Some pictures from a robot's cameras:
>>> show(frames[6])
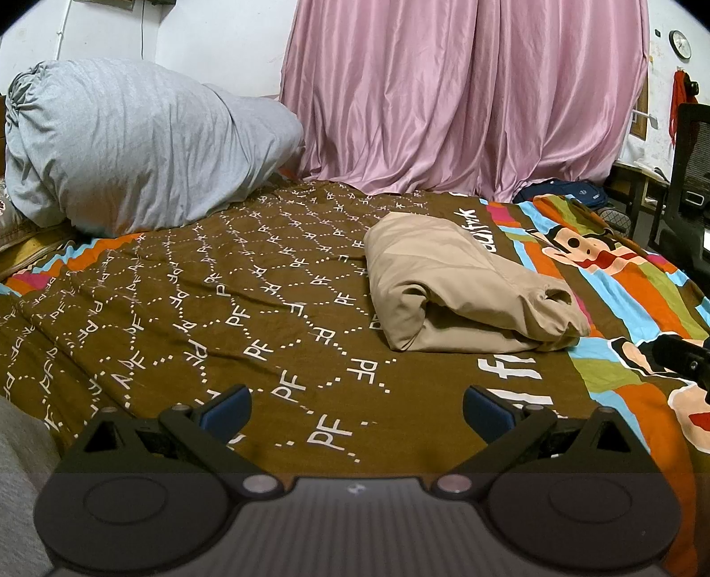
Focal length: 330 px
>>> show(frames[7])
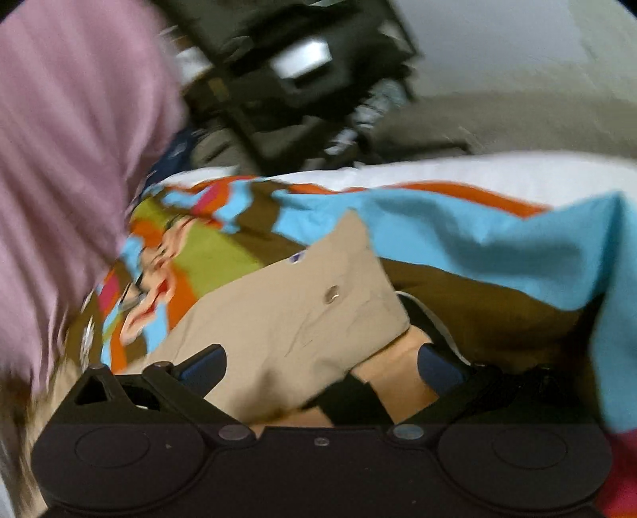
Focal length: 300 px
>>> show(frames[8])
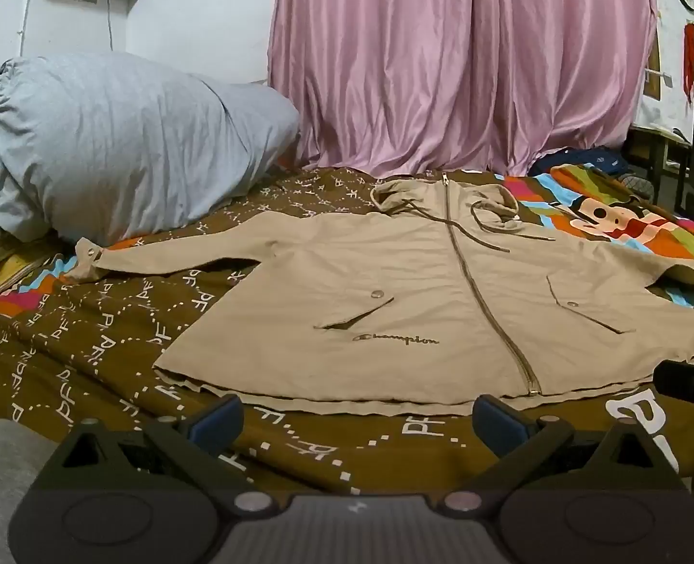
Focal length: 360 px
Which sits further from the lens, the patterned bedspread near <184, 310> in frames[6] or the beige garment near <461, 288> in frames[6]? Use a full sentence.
As for the beige garment near <461, 288> in frames[6] and the patterned bedspread near <184, 310> in frames[6], the farther away is the patterned bedspread.
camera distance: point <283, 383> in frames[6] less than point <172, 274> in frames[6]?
Yes.
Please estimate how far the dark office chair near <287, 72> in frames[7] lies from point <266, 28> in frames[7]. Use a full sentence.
The distance from the dark office chair near <287, 72> in frames[7] to point <266, 28> in frames[7] is 12.7cm.
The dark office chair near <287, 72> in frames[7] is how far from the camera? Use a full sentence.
The dark office chair near <287, 72> in frames[7] sits 54.4cm from the camera.
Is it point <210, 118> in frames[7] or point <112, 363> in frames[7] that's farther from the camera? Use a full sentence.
Comparing point <112, 363> in frames[7] and point <210, 118> in frames[7], the more distant object is point <210, 118> in frames[7].
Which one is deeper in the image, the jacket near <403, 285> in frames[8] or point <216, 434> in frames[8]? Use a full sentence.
Of the pair point <216, 434> in frames[8] and the jacket near <403, 285> in frames[8], the one farther out is the jacket near <403, 285> in frames[8].
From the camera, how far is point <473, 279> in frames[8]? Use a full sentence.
From where the picture was taken, point <473, 279> in frames[8] is about 45.4cm away.
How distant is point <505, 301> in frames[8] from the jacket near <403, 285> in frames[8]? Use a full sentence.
In the real scene, the jacket near <403, 285> in frames[8] and point <505, 301> in frames[8] are separated by 12.5cm, point to point.
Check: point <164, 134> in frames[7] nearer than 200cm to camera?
Yes.
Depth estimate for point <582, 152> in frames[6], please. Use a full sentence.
From the look of it, point <582, 152> in frames[6] is 122.0cm from the camera.
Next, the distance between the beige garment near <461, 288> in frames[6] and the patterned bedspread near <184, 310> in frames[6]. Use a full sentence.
The beige garment near <461, 288> in frames[6] and the patterned bedspread near <184, 310> in frames[6] are 33.0cm apart.
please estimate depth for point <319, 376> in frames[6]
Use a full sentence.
Point <319, 376> in frames[6] is at a depth of 29.1cm.
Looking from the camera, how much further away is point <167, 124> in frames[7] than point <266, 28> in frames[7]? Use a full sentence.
Point <167, 124> in frames[7] sits deeper in the scene than point <266, 28> in frames[7], by 58.4cm.
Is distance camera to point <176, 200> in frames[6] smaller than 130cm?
Yes.
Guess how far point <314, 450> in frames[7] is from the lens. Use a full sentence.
Point <314, 450> in frames[7] is at a depth of 5.0cm.
